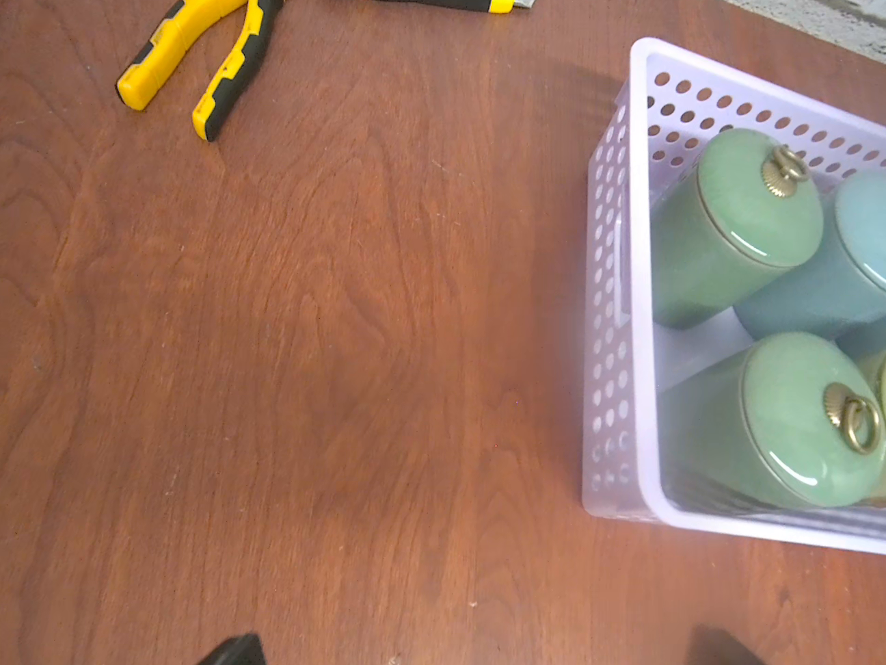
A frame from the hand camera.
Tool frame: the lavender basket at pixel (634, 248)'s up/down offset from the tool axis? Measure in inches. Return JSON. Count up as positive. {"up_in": 1.7}
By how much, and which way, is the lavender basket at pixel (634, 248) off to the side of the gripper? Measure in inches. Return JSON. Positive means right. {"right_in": 2.9}
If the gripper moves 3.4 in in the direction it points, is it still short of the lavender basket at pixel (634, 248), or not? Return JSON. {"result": true}
